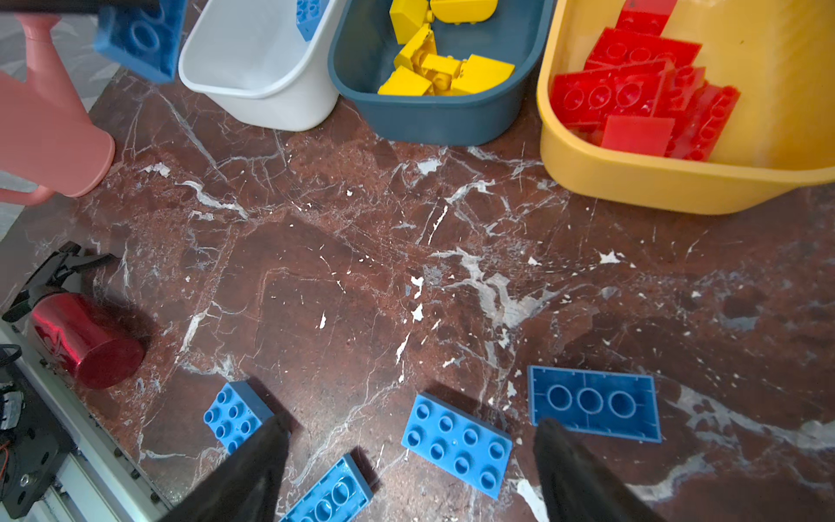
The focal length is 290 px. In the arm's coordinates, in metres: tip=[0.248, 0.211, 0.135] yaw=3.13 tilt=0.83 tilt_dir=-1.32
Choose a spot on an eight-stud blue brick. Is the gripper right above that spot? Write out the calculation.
Eight-stud blue brick: pixel (239, 412)
Where the gripper would land: (452, 396)
Error right in the image: about -0.161 m
Error up in the image: about -0.011 m
Image right, in the arm's axes = (cos(yaw), sin(yaw)) = (cos(3.13), sin(3.13)) = (-1.000, 0.012)
Image up, in the arm's axes = (-sin(yaw), cos(yaw)) = (-0.012, -1.000)
Move = error right * image right + error up * image up = -0.161 * (-1.000, 0.012) + (-0.011) * (-0.012, -1.000) = (0.161, 0.009) m
Target = tip + move = (0.248, 0.211) + (0.161, 0.009) = (0.409, 0.220) m
Distance to move = sqrt(0.161^2 + 0.009^2) = 0.161 m
Lined up (within 0.02 m)? 0.161 >= 0.02, so no
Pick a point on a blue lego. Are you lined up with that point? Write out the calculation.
Blue lego: pixel (604, 403)
Where the gripper would land: (452, 396)
Error right in the image: about 0.090 m
Error up in the image: about -0.002 m
Image right, in the arm's axes = (cos(yaw), sin(yaw)) = (cos(3.13), sin(3.13)) = (-1.000, 0.012)
Image up, in the arm's axes = (-sin(yaw), cos(yaw)) = (-0.012, -1.000)
Move = error right * image right + error up * image up = 0.090 * (-1.000, 0.012) + (-0.002) * (-0.012, -1.000) = (-0.090, 0.003) m
Target = tip + move = (0.248, 0.211) + (-0.090, 0.003) = (0.158, 0.214) m
Distance to move = sqrt((-0.090)^2 + 0.003^2) = 0.090 m
Lined up (within 0.02 m)? 0.090 >= 0.02, so no
